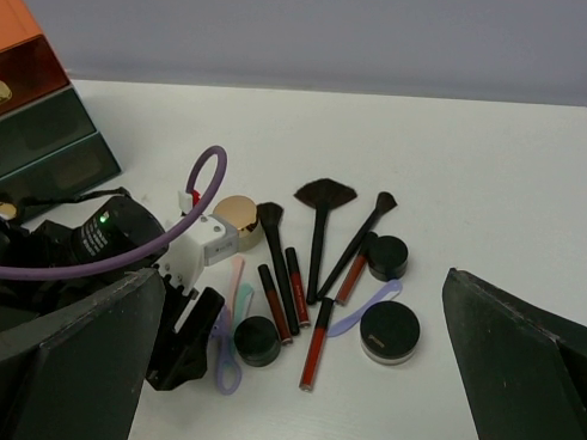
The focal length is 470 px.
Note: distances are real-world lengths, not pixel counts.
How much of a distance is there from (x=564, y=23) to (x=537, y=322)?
2.252ft

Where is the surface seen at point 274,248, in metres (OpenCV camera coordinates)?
(-0.024, 0.034, 0.585)

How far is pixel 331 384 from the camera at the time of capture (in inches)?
19.09

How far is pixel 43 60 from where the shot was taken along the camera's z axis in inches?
21.11

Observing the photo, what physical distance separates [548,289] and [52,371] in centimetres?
55.0

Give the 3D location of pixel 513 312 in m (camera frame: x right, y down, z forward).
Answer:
(0.047, 0.020, 0.100)

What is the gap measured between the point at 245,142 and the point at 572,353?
665 mm

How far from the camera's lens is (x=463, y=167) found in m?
0.642

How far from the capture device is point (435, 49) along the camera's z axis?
0.703m

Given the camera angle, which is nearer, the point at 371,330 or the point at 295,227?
the point at 371,330

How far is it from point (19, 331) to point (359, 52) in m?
0.724

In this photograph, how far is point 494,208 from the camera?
0.596 meters

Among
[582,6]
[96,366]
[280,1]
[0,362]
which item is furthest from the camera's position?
[280,1]

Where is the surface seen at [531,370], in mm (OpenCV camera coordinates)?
(46, 29, 90)

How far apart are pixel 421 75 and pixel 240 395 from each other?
21.76 inches

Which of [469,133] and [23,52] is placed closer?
[23,52]

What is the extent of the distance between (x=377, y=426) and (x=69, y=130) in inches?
20.16

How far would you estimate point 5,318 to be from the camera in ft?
0.954

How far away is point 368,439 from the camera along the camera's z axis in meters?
0.450

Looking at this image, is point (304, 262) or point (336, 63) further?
point (336, 63)

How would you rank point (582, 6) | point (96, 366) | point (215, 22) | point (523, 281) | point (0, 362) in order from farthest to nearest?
point (215, 22), point (582, 6), point (523, 281), point (96, 366), point (0, 362)

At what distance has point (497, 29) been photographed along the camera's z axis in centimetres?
65.5

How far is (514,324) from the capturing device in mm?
97
